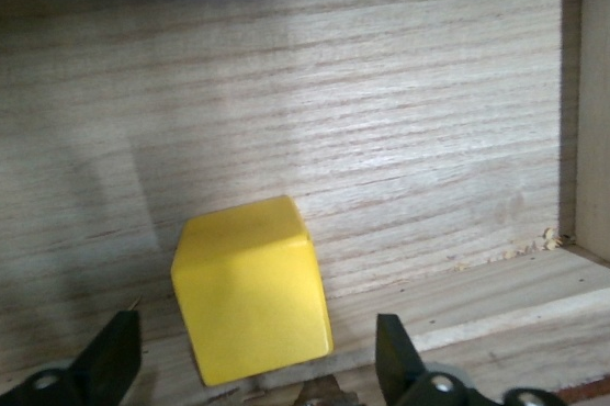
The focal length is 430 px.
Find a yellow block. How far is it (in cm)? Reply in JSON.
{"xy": [245, 271], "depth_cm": 14.2}
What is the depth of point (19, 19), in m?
0.164
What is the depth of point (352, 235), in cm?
20.3
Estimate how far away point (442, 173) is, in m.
0.203
